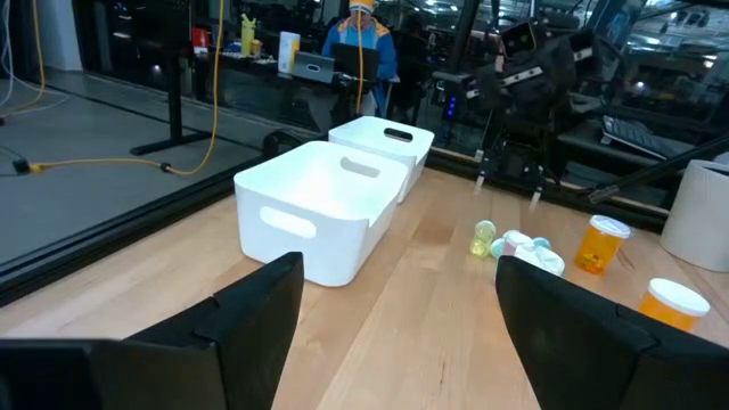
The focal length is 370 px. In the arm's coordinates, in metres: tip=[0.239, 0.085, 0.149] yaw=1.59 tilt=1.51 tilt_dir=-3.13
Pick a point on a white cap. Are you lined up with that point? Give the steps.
White cap: pixel (674, 295)
Where the gripper would land, going straight down: below the image
Gap right in the image ≈ 0.293 m
Gap up in the image ≈ 0.183 m
Image right, in the arm's axes = (cos(yaw), sin(yaw)) = (cos(1.59), sin(1.59)) = (-0.019, 1.000)
Image up, in the arm's axes = (-sin(yaw), cos(yaw)) = (-1.000, -0.019)
Move = gap right · image right + gap up · image up = 0.293 · (-0.019, 1.000) + 0.183 · (-1.000, -0.019) = (-0.189, 0.290) m
New position = tip + move = (0.239, 0.085) + (-0.189, 0.290) = (0.050, 0.375) m
Length of the move = √((-0.189)² + 0.290²) = 0.346 m
Lined up (within 0.02 m)? 0.346 ≥ 0.02, so no
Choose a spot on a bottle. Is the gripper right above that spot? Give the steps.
Bottle: pixel (484, 234)
Where the gripper would land, going straight down: below the image
Gap right in the image ≈ 0.171 m
Gap up in the image ≈ 0.340 m
Image right, in the arm's axes = (cos(yaw), sin(yaw)) = (cos(1.59), sin(1.59)) = (-0.019, 1.000)
Image up, in the arm's axes = (-sin(yaw), cos(yaw)) = (-1.000, -0.019)
Move = gap right · image right + gap up · image up = 0.171 · (-0.019, 1.000) + 0.340 · (-1.000, -0.019) = (-0.343, 0.165) m
New position = tip + move = (0.239, 0.085) + (-0.343, 0.165) = (-0.104, 0.250) m
Length of the move = √((-0.343)² + 0.165²) = 0.381 m
Lined up (within 0.02 m)? 0.381 ≥ 0.02, so no
